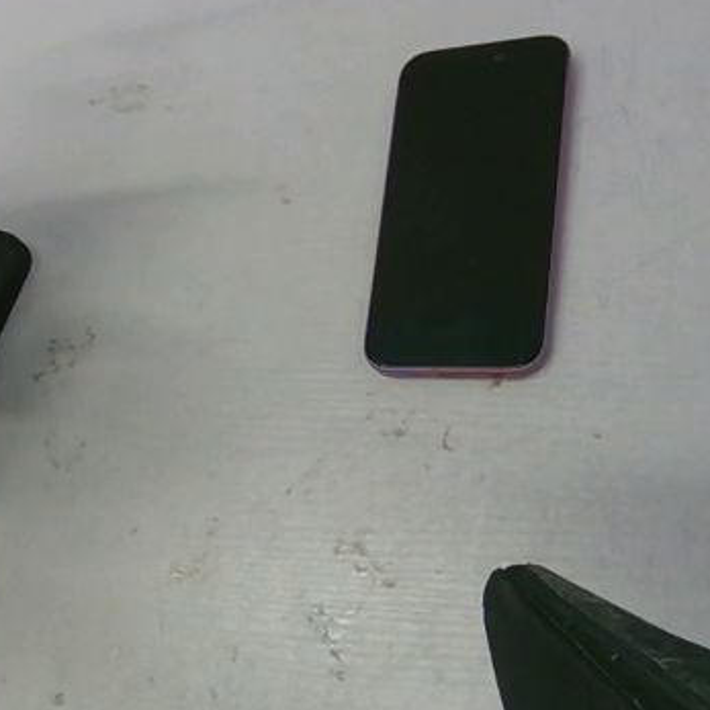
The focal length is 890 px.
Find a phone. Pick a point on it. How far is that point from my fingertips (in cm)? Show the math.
Where the fingertips would meet: at (227, 574), depth ≈ 14.9 cm
Phone: at (471, 181), depth ≈ 36.0 cm
Forward = object depth - fingertip depth = 36.0 - 14.9 = 21.1 cm
Right of the fingertips ≈ 9.5 cm
Down from the fingertips ≈ -13.4 cm
Total distance = √(forward² + right² + down²) = √(21.1² + 9.5² + (-13.4)²) = 26.7 cm
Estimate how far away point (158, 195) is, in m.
0.432
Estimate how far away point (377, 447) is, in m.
0.352
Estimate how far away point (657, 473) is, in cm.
30.9
